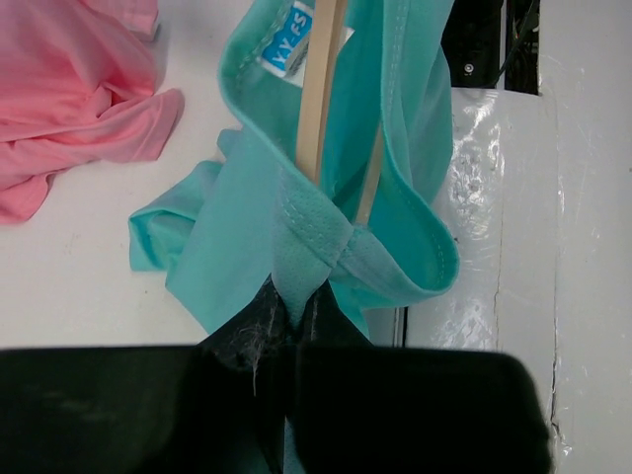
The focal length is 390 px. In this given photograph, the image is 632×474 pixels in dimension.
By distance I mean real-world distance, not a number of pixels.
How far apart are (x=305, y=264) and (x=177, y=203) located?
1.175 feet

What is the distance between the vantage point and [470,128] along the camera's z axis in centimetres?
42.2

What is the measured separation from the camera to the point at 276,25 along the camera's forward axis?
0.387 feet

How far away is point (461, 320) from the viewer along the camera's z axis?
0.396 metres

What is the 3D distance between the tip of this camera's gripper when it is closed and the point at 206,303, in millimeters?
281

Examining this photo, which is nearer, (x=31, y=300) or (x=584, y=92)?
(x=584, y=92)

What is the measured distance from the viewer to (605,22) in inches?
16.83

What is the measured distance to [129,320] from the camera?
44.1 cm

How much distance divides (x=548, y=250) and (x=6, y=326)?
620mm

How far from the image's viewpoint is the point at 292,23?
0.383 feet

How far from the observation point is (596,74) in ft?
1.383

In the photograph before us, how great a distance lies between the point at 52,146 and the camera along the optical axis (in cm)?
44.3

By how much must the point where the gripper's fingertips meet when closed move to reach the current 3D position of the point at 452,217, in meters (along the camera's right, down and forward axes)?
(0.151, -0.041, 0.262)

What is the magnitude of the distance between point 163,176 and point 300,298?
40.0 centimetres

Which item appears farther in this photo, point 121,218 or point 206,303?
point 121,218

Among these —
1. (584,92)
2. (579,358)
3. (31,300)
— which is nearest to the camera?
(579,358)

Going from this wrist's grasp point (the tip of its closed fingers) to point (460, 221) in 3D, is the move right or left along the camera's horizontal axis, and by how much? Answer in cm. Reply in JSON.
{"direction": "right", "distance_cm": 15.9}

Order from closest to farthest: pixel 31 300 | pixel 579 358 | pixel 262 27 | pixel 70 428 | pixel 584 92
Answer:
pixel 70 428, pixel 262 27, pixel 579 358, pixel 584 92, pixel 31 300

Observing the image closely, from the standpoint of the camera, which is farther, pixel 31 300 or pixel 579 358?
pixel 31 300

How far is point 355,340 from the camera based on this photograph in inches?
3.29

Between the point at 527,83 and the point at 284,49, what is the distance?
1.347 feet

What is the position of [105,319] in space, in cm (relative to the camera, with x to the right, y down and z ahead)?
(-24.3, 9.1, 44.4)

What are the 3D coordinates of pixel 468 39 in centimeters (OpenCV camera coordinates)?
(17.2, -22.8, 43.3)

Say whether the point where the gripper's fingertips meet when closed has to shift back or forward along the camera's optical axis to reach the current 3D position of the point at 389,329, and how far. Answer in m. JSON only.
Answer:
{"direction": "forward", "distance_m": 0.257}

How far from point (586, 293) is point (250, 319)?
418 mm

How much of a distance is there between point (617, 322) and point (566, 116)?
0.223 m

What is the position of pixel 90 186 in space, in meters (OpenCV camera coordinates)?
(-0.275, -0.066, 0.469)
